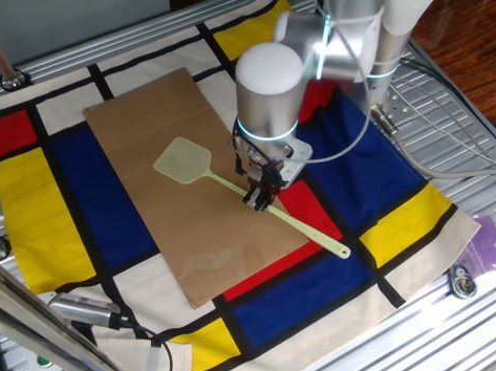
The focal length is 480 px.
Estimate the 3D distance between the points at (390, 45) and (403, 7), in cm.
10.9
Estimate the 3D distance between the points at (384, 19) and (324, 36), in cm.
25.1
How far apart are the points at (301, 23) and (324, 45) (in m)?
0.050
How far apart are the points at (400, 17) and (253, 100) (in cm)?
40.7
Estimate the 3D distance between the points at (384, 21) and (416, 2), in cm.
6.7
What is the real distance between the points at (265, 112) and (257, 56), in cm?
9.3
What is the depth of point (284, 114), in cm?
72.9
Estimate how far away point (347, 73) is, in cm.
77.0
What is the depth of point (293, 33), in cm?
67.7
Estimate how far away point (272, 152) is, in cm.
80.8
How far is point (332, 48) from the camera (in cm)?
74.9
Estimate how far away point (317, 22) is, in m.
0.757
